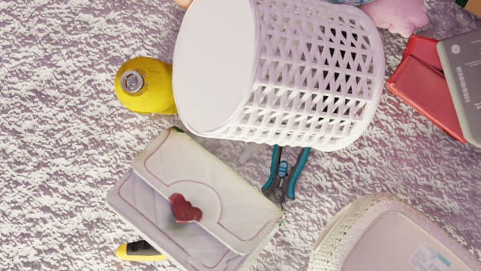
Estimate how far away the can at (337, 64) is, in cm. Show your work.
Edge pixels: (333, 16), (341, 125)
Real size ≈ 14.8 cm
Size in pixels = √((341 - 333)² + (125 - 16)²) = 109 px
Focal length ≈ 730 px
Distance from the camera = focal length × real size / size in pixels = 730 × 14.8 / 109 = 99.1 cm
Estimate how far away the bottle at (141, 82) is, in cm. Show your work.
Edge pixels: (113, 85), (171, 85)
Real size ≈ 7.5 cm
Size in pixels = 171 - 113 = 58 px
Distance from the camera = focal length × real size / size in pixels = 730 × 7.5 / 58 = 94.4 cm
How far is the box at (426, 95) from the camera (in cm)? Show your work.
Edge pixels: (427, 37), (456, 140)
Real size ≈ 13.6 cm
Size in pixels = √((456 - 427)² + (140 - 37)²) = 107 px
Distance from the camera = focal length × real size / size in pixels = 730 × 13.6 / 107 = 92.8 cm
